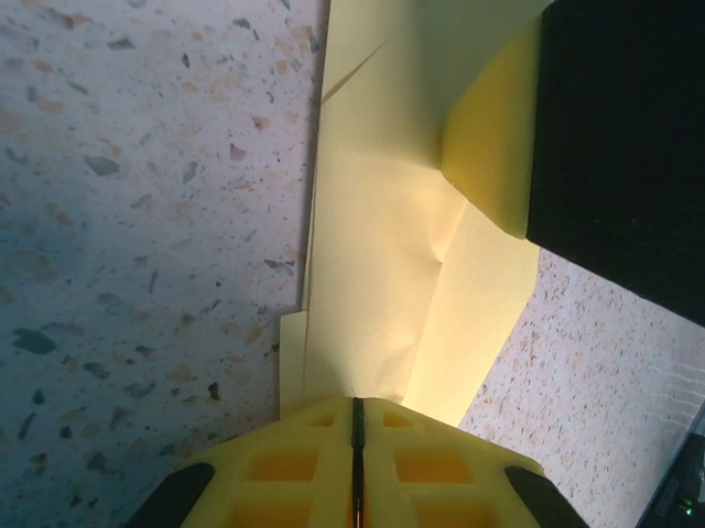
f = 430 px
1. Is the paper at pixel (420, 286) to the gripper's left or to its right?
right
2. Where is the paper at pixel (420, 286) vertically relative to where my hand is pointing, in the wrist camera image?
up: 18 millimetres
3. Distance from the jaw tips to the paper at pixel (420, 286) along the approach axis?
roughly 28 millimetres
